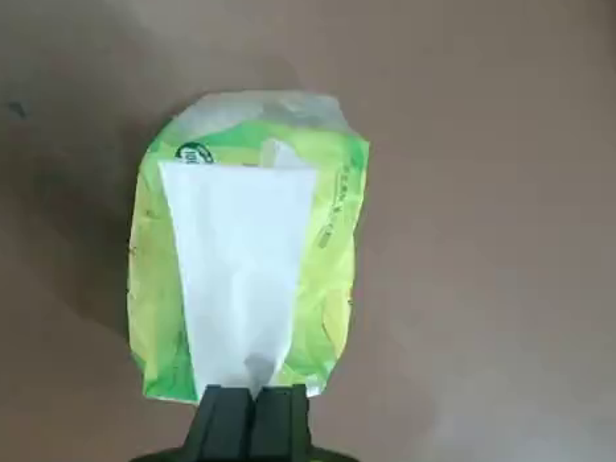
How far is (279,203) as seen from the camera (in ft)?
0.499

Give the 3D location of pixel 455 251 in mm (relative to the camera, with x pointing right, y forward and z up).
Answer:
(91, 319, -13)

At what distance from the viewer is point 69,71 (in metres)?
0.214

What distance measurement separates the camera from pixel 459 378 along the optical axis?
36.0cm

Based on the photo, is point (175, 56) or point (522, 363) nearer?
point (175, 56)

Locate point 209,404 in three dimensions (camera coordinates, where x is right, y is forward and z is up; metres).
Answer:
(-0.025, 0.129, -0.045)

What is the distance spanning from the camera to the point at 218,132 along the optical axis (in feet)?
0.668

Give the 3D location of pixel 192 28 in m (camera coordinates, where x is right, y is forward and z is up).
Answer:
(-0.051, 0.226, 0.089)

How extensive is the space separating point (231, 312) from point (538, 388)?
1.084 ft

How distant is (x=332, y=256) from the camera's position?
9.39 inches

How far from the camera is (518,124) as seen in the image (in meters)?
0.304

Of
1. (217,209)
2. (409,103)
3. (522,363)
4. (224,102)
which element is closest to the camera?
(217,209)

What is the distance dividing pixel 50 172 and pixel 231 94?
88 mm

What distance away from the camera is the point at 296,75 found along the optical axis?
249 millimetres

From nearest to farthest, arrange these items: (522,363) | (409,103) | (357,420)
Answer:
1. (409,103)
2. (357,420)
3. (522,363)

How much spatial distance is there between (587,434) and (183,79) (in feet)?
1.437

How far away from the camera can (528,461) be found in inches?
16.68

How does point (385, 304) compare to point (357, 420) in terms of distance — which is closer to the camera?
point (385, 304)

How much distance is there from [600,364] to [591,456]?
104 mm

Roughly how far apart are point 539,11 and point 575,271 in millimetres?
179

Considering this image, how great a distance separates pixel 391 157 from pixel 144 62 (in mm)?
135

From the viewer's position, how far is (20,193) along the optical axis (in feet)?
0.730

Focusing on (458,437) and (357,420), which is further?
(458,437)
